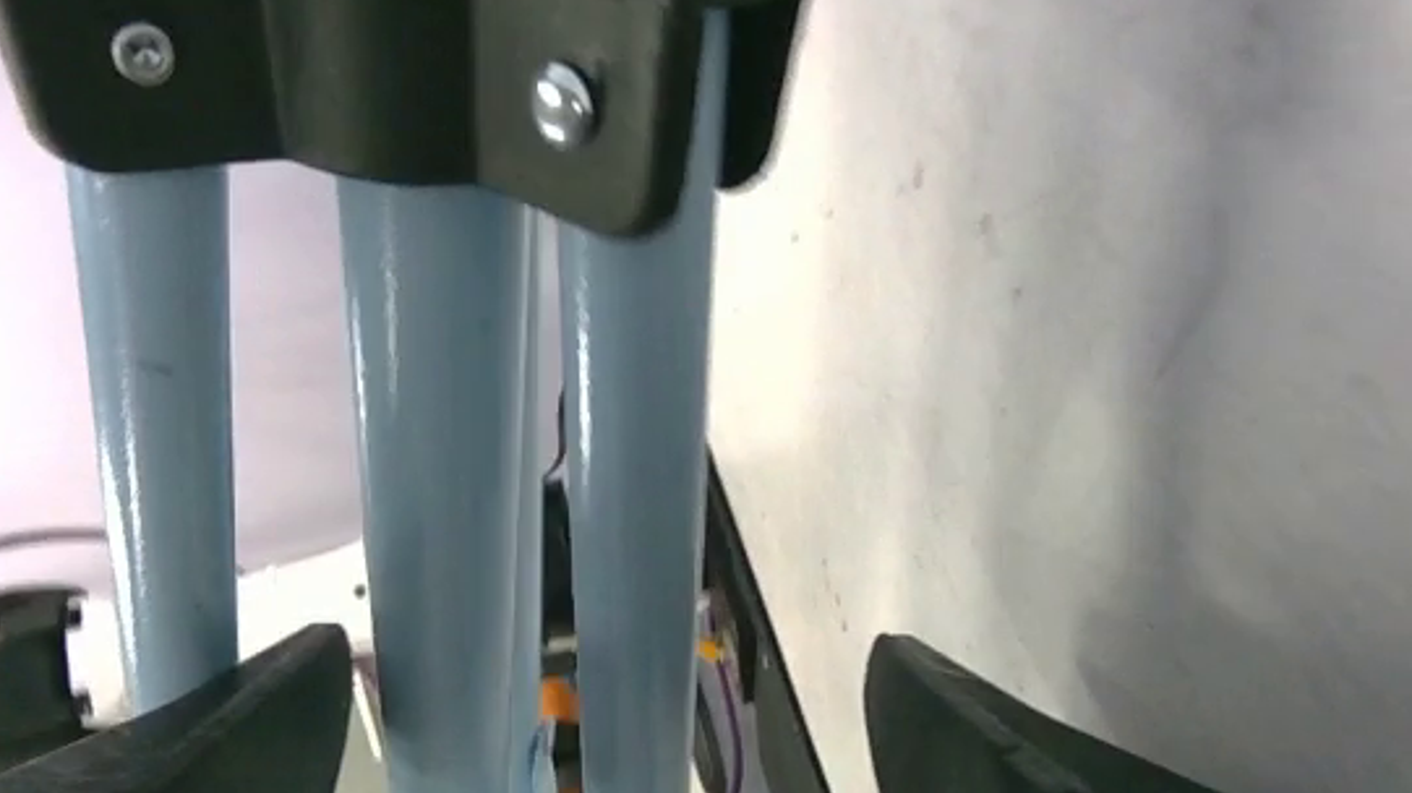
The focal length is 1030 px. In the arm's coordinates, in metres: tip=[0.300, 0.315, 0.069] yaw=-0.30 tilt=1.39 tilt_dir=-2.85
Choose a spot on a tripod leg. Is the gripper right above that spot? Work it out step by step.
Tripod leg: pixel (635, 293)
Spot straight below the gripper: (1023, 561)
Error right in the image ≈ -0.029 m
Error up in the image ≈ 0.064 m
Image right, in the arm's axes = (cos(yaw), sin(yaw)) = (cos(-0.30), sin(-0.30)) = (0.955, -0.296)
Image up, in the arm's axes = (-sin(yaw), cos(yaw)) = (0.296, 0.955)
Move = error right × image right + error up × image up = -0.029 × (0.955, -0.296) + 0.064 × (0.296, 0.955) = (-0.009, 0.070) m
Goal = tip + move = (0.300, 0.315) + (-0.009, 0.070) = (0.291, 0.385) m
Length of the move = √((-0.009)² + 0.070²) = 0.071 m
Lined up (within 0.02 m)? 0.071 ≥ 0.02, so no
